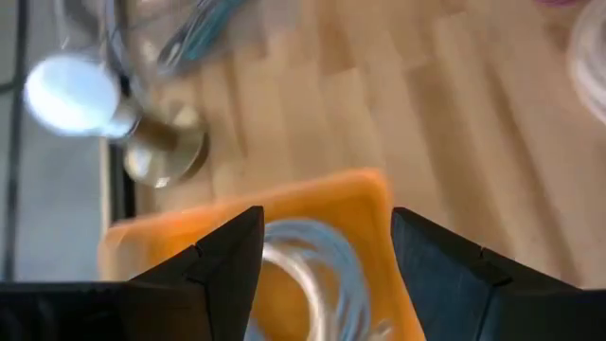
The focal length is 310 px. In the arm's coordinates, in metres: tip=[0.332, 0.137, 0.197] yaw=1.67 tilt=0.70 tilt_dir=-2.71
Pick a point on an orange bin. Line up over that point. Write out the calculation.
Orange bin: at (344, 200)
Going straight down, the gripper lands at: (371, 254)
Offset right in the picture ≈ -0.024 m
Offset up in the picture ≈ 0.053 m
Picture right, in the arm's axes = (cos(yaw), sin(yaw)) = (cos(1.67), sin(1.67)) = (-0.099, 0.995)
Picture up, in the arm's axes = (-sin(yaw), cos(yaw)) = (-0.995, -0.099)
Move = offset right * picture right + offset up * picture up = -0.024 * (-0.099, 0.995) + 0.053 * (-0.995, -0.099) = (-0.050, -0.029) m
Goal = tip + move = (0.332, 0.137) + (-0.050, -0.029) = (0.282, 0.108) m
Distance to move = sqrt((-0.050)^2 + (-0.029)^2) = 0.058 m
Lined up already (within 0.02 m)? 0.058 >= 0.02, so no
